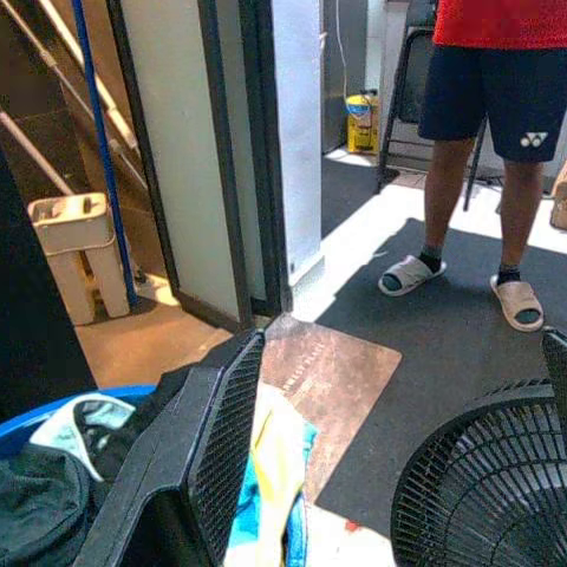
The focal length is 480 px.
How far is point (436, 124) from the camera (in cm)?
124.0
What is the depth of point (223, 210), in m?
1.100
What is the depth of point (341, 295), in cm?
144.4
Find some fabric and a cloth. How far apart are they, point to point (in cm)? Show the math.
Fabric: at (461, 82), depth ≈ 116.9 cm
Cloth: at (489, 24), depth ≈ 107.0 cm
Difference across the image ≈ 9.8 cm
Depth difference = 116.9 − 107.0 = 9.9 cm
Total distance = √(difference across the image² + depth difference²) = √(9.8² + 9.9²) = 13.9 cm
